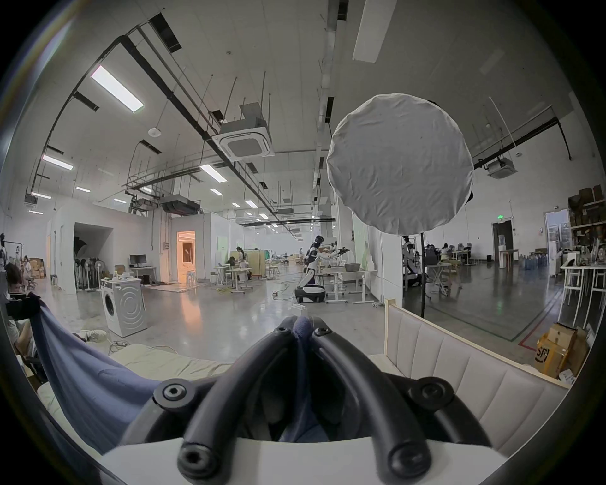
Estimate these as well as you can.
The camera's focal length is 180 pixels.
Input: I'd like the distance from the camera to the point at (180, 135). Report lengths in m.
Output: 4.319 meters.
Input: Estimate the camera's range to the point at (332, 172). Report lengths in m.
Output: 1.016 meters.
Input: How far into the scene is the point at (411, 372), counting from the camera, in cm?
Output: 61.8 centimeters.
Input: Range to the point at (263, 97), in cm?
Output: 363.6 centimeters.
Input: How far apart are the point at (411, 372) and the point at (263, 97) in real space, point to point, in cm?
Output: 562.3 centimeters.
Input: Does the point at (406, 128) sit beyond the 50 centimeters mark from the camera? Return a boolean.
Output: True
